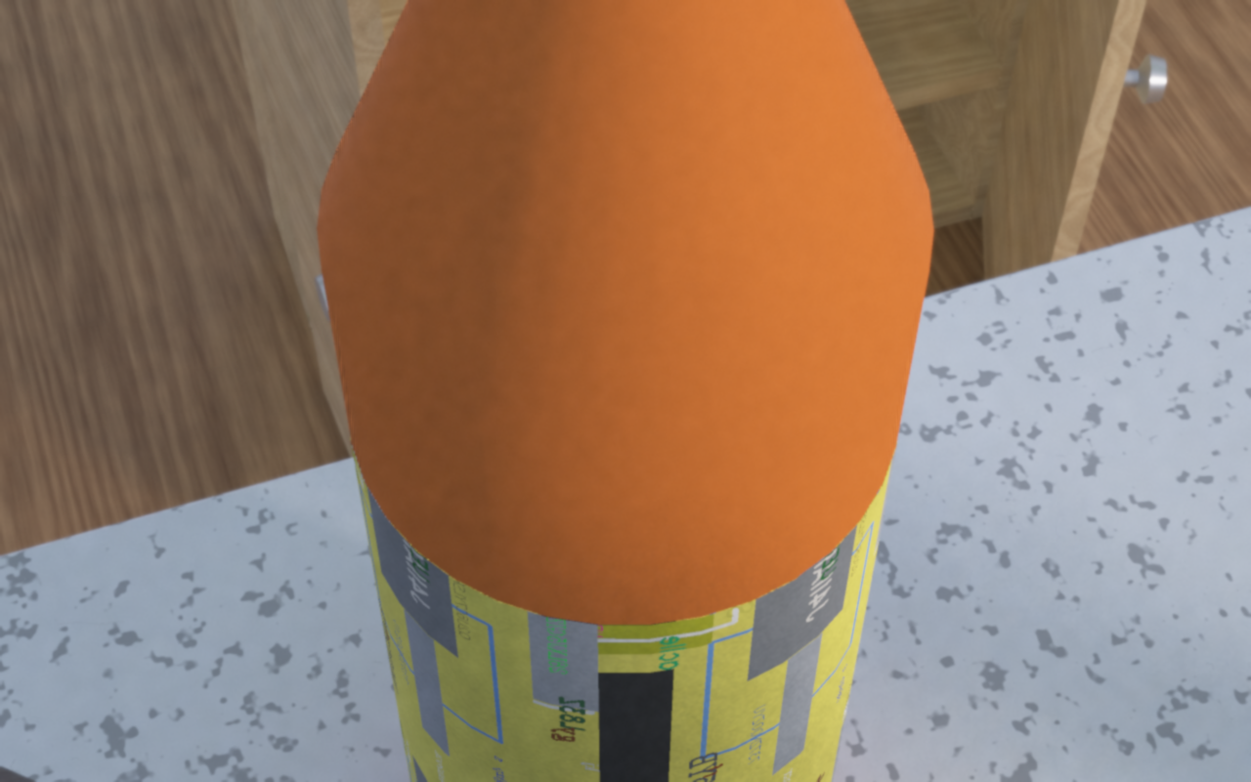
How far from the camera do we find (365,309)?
0.233 metres

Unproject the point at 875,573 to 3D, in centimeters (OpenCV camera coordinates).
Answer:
(5.4, 4.0, 43.6)

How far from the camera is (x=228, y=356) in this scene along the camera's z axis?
147.7cm

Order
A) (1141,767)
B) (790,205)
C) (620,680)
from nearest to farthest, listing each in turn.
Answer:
(790,205)
(620,680)
(1141,767)

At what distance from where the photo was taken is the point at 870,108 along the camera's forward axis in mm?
228

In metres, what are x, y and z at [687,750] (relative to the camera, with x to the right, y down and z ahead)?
(0.009, 0.051, 0.283)

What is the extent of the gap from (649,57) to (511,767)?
0.128 meters

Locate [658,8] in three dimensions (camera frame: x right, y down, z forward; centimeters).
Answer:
(0.3, -3.8, 20.1)

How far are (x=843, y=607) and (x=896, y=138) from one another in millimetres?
74

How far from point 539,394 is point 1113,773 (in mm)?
227

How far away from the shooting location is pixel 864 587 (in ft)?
0.948

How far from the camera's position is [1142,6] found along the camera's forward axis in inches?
41.71

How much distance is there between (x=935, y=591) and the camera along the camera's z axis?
434 millimetres

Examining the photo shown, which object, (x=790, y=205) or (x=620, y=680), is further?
(x=620, y=680)

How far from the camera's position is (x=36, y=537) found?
54.33 inches

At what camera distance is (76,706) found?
1.364 ft

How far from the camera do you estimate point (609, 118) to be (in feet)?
0.676

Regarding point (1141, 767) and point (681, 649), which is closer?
point (681, 649)

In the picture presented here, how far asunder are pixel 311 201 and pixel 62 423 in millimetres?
362

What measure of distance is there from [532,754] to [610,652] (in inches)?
1.36

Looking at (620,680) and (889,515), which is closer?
(620,680)

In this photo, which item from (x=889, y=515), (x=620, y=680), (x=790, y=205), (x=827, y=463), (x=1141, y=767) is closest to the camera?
(x=790, y=205)

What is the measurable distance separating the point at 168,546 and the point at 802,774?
181mm
